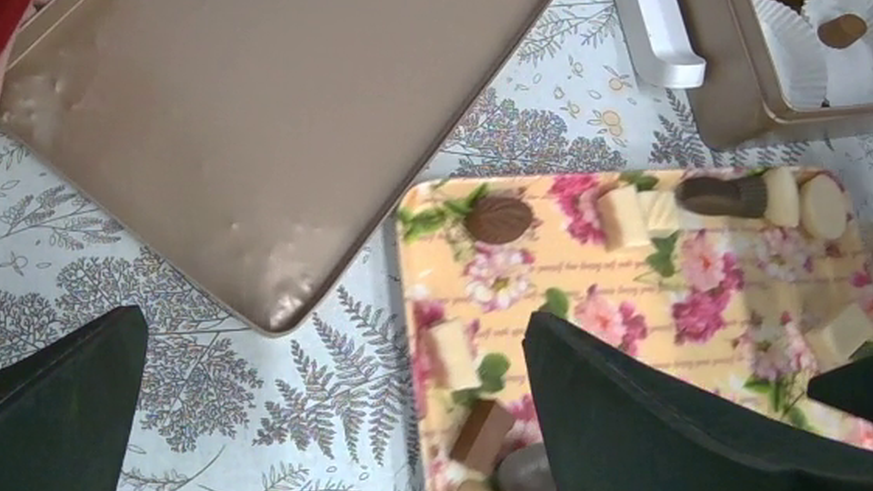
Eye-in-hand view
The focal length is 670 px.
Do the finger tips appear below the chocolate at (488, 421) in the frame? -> No.
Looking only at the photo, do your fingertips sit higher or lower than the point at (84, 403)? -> In the photo, the fingertips appear higher than the point at (84, 403).
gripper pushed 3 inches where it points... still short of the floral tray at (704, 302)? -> Yes
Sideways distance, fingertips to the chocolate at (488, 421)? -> Measured left/right from the fingertips, the chocolate at (488, 421) sits 2.9 inches right.
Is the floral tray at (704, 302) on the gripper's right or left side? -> To grasp the floral tray at (704, 302), the jaws have to slide right.
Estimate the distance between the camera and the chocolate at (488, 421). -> The z-distance from the camera to the chocolate at (488, 421) is 13.4 inches.
